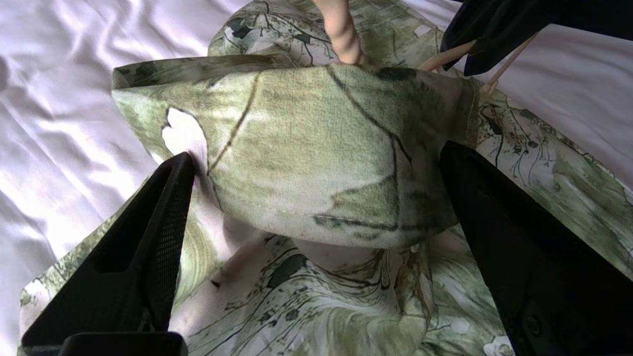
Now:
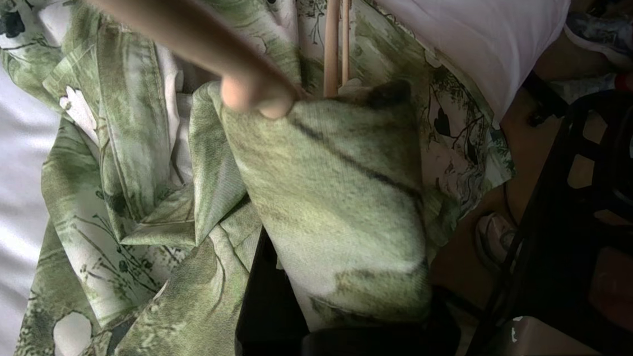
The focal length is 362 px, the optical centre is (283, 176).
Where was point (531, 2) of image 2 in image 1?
out of view
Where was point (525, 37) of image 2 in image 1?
out of view
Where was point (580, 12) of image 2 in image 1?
out of view
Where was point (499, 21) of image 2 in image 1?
out of view
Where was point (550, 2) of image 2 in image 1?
out of view
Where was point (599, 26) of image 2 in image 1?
out of view
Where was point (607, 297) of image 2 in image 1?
out of view
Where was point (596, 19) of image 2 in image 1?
out of view
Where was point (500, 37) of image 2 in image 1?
out of view
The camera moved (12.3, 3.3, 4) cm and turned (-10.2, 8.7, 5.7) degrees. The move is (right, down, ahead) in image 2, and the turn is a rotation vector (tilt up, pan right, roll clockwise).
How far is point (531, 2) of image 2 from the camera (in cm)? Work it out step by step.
Same point in image 1: out of view, so can't triangulate
Estimated depth ≈ 36.4 cm
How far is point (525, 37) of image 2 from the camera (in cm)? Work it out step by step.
Same point in image 1: out of view, so can't triangulate
Estimated depth ≈ 36.3 cm
